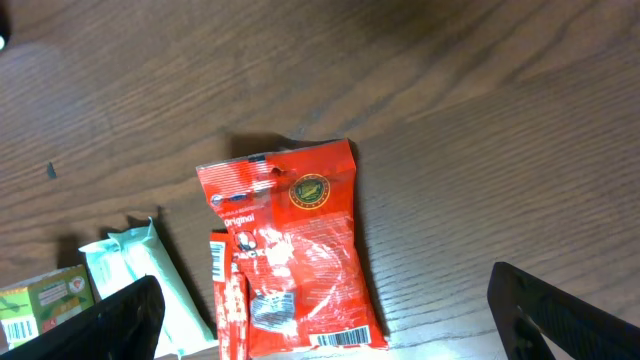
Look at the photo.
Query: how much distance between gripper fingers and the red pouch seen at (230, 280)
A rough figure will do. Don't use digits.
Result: twenty centimetres
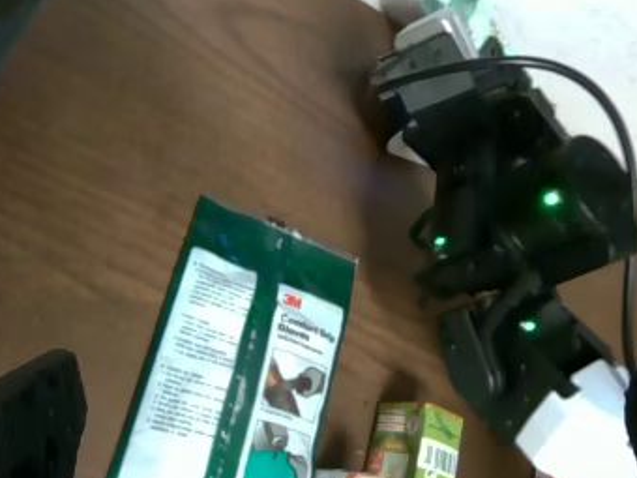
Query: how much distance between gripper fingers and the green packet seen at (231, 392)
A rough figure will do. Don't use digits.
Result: thirty-three centimetres
